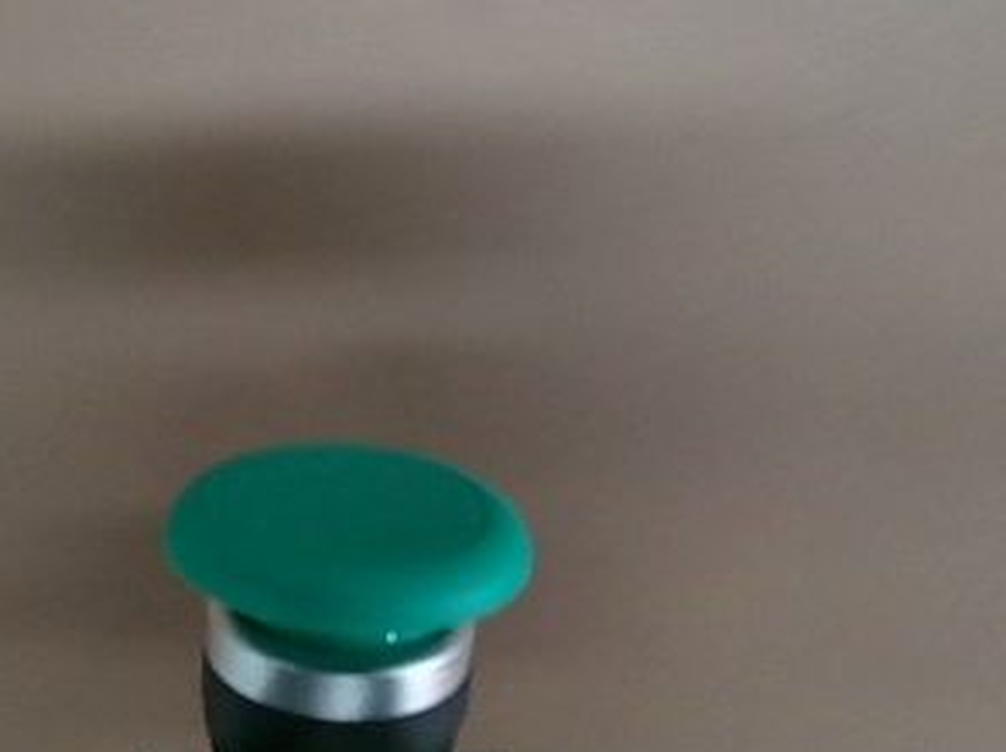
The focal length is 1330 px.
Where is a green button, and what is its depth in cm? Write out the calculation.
Location: (354, 552)
Edges: (169, 555), (532, 555)
Apparent size = 532 − 169 = 363 px
Physical size ≈ 4.0 cm
Depth = focal length × physical size ÷ apparent size = 1330 × 4.0 ÷ 363 = 14.7 cm
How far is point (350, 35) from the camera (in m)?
0.264
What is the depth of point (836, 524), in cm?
28.6
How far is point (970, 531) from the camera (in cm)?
28.6
